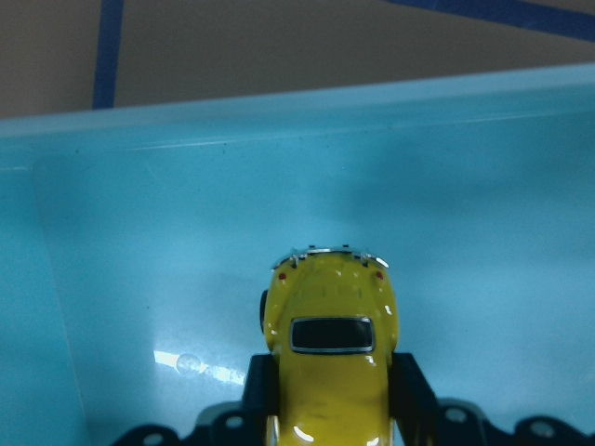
- Depth difference? point column 300, row 80 vs. the yellow beetle car at column 329, row 362. Give it in centimetres. Format: JSON
- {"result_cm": 6.0}
- Depth difference? point column 78, row 351 vs. point column 572, row 144. Give it in centimetres. Format: JSON
- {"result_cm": 3.7}
- Estimate the distance that separates point column 68, row 49 and the yellow beetle car at column 329, row 362. Give it in centimetres. Format: JSON
- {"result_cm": 18.5}
- Tell me how far into the scene point column 322, row 190 sits, measured from the camera. Give it in centimetres. Format: JSON
- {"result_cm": 20.1}
- Camera-to-point column 68, row 49 range, in centimetres? Format: JSON
- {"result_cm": 20.2}
- Give me the depth of point column 320, row 74. Give it in centimetres. Format: JSON
- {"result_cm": 19.7}
